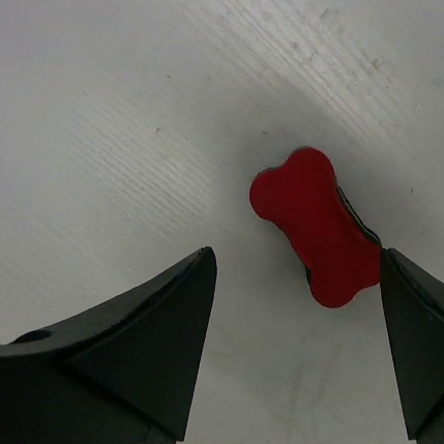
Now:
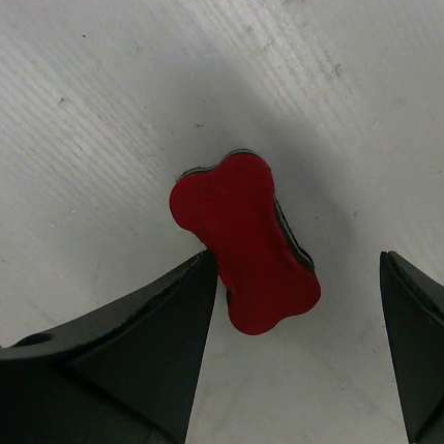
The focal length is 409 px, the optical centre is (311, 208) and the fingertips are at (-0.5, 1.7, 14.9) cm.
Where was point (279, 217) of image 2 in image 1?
[343, 200]
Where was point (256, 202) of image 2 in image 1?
[320, 188]
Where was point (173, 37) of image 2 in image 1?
[235, 64]
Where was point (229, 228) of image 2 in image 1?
[301, 213]
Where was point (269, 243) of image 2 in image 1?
[337, 223]
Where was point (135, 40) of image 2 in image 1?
[206, 72]
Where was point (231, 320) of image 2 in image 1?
[313, 295]
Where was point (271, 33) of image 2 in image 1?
[314, 44]
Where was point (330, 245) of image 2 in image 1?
[394, 221]
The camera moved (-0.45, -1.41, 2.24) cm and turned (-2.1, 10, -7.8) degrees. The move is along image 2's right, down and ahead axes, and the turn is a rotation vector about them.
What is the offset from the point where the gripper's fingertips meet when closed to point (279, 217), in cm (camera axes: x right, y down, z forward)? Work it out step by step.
Same point in image 1: (343, 200)
Lens distortion: small
Without the rotation = (343, 200) rotated by (2.1, -10, 7.8) degrees = (273, 185)
Shift in y = 185 - 217 = -32 px
Pixels from centre = 185 - 208 = -23 px
Depth = (focal length * move down - pixels from centre * move ahead) / shift = (409 * (-1.41) - (-23) * 2.24) / (-32) = (-576.69 - (-51.52)) / (-32) = -525.17 / (-32) = 16.4 cm
Right of the camera = (x - centre x) * depth / focal length = (279 - 311) * 16.4 / 409 = -1.3 cm
Down from the camera = (y - centre y) * depth / focal length = (217 - 208) * 16.4 / 409 = 0.4 cm
Offset = (right, down, depth) - fingertips = (-1.3, 0.4, 16.4) - (-0.5, 1.7, 14.9) = (-0.8, -1.3, 1.5) cm
Between the fingers? no
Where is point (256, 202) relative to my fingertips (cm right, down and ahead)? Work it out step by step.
Same point in image 1: (320, 188)
Lens distortion: small
Without the rotation = (320, 188) rotated by (2.1, -10, 7.8) degrees = (252, 169)
Shift in y = 169 - 202 = -33 px
Pixels from centre = 169 - 208 = -39 px
Depth = (focal length * move down - pixels from centre * move ahead) / shift = (409 * (-1.41) - (-39) * 2.24) / (-33) = (-576.69 - (-87.36)) / (-33) = -489.33 / (-33) = 14.8 cm
Right of the camera = (x - centre x) * depth / focal length = (256 - 311) * 14.8 / 409 = -2.0 cm
Down from the camera = (y - centre y) * depth / focal length = (202 - 208) * 14.8 / 409 = -0.2 cm
Offset = (right, down, depth) - fingertips = (-2.0, -0.2, 14.8) - (-0.5, 1.7, 14.9) = (-1.5, -1.9, -0.1) cm
Between the fingers? maybe
